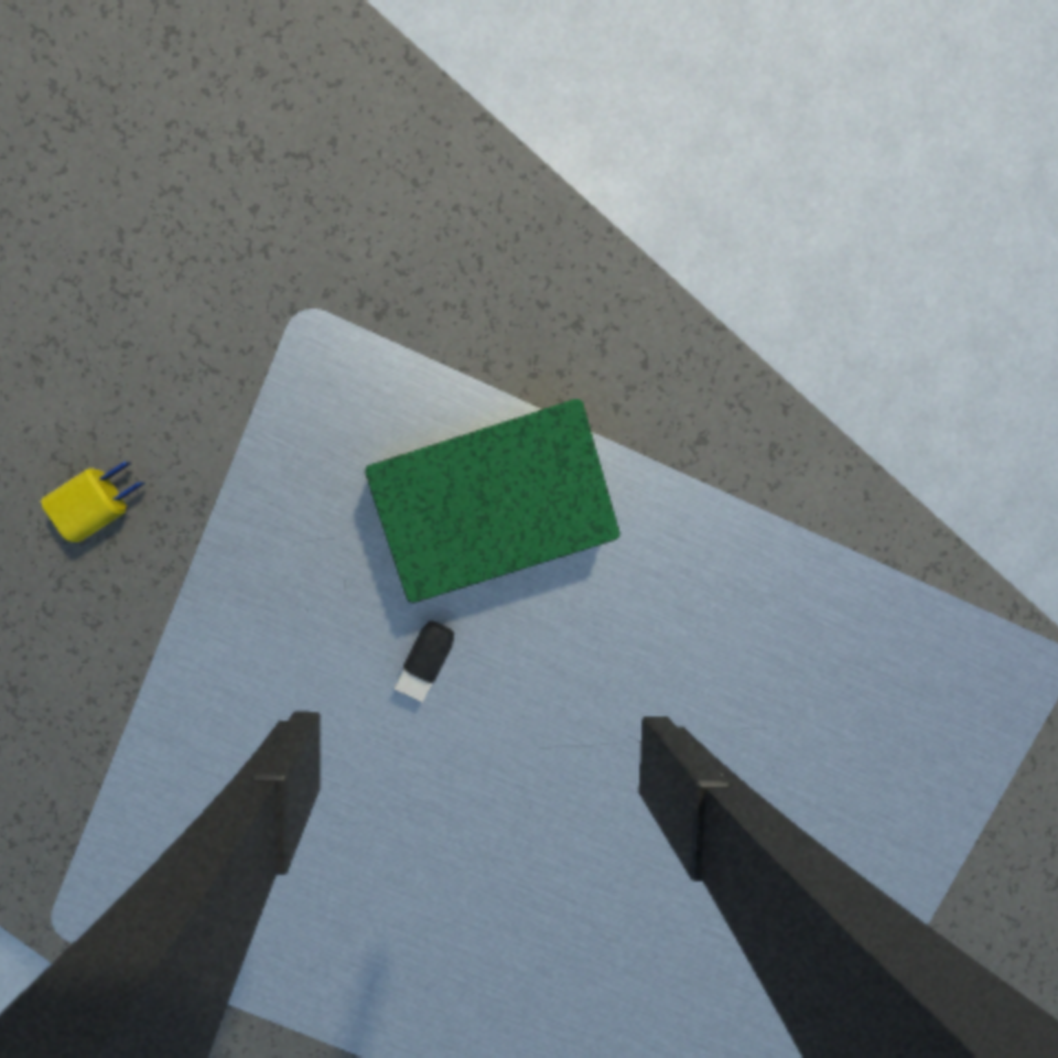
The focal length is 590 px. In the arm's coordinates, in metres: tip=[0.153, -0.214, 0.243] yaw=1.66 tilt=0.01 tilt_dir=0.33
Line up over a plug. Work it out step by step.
Plug: pixel (426, 660)
Spot straight below the gripper: (456, 574)
Offset right in the image ≈ -0.015 m
Offset up in the image ≈ -0.050 m
Image right, in the arm's axes = (cos(yaw), sin(yaw)) = (cos(1.66), sin(1.66)) = (-0.089, 0.996)
Image up, in the arm's axes = (-sin(yaw), cos(yaw)) = (-0.996, -0.089)
Move = offset right * image right + offset up * image up = -0.015 * (-0.089, 0.996) + (-0.050) * (-0.996, -0.089) = (0.051, -0.010) m
Goal = tip + move = (0.153, -0.214) + (0.051, -0.010) = (0.204, -0.224) m
Length of the move = sqrt(0.051^2 + (-0.010)^2) = 0.052 m
Lined up before the move (within 0.02 m)? 0.052 >= 0.02, so no
